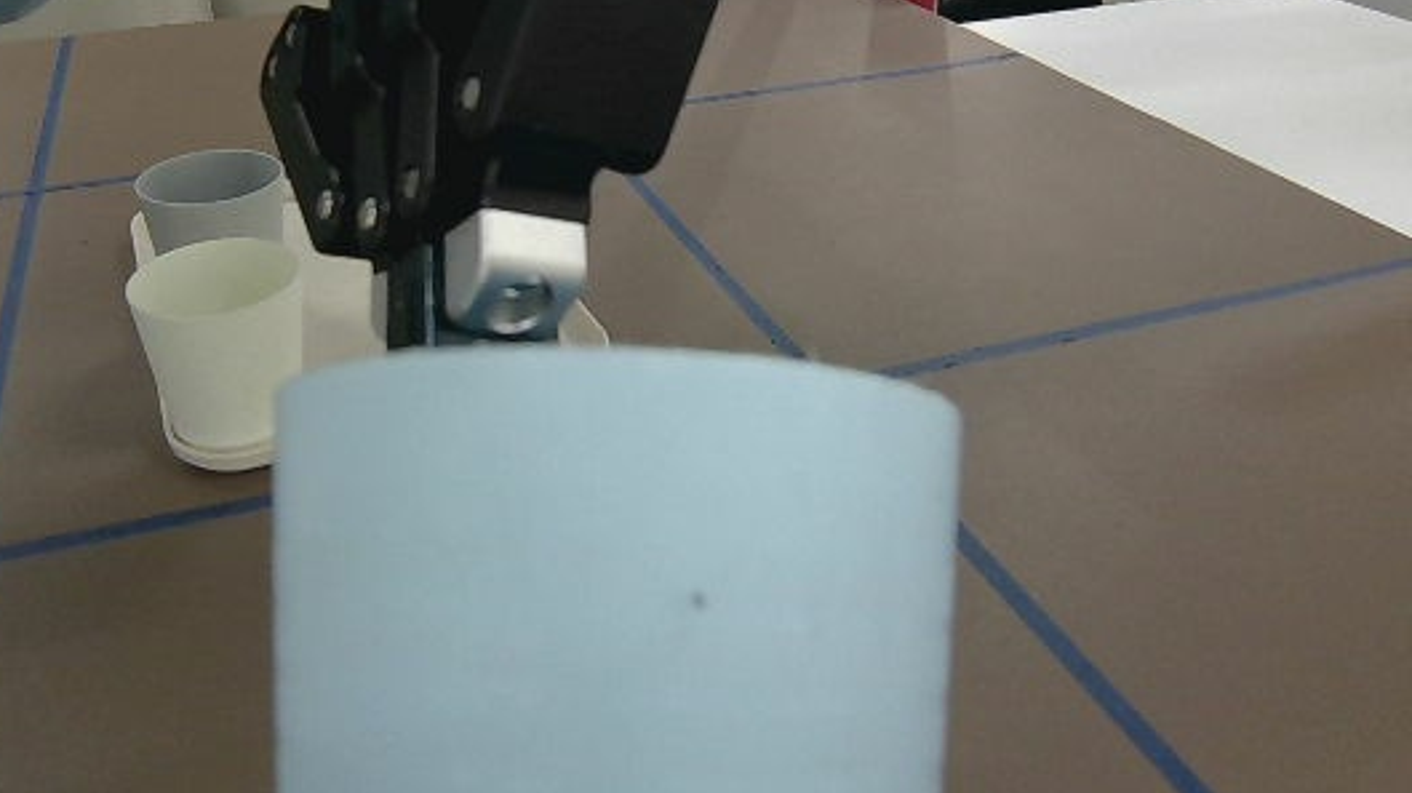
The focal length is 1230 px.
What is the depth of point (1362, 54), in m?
1.326
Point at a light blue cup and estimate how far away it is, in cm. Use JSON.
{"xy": [615, 604], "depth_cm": 11.5}
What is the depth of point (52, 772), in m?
0.415
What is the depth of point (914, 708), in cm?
12.8
